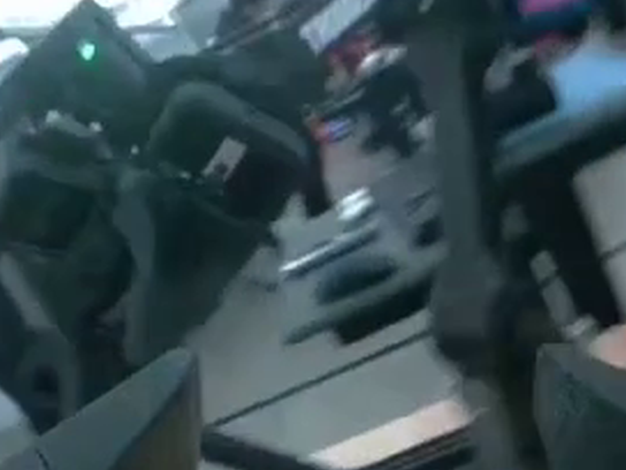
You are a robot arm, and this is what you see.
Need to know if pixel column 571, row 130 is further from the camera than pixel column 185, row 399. yes
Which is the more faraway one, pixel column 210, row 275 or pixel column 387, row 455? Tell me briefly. It would be pixel column 387, row 455.
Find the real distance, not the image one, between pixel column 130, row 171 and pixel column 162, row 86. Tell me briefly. Roughly 3 inches.
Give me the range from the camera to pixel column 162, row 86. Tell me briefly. 15 inches, roughly.
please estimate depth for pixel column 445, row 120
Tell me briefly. Its depth is about 24 inches.
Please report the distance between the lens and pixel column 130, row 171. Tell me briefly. Pixel column 130, row 171 sits about 13 inches away.
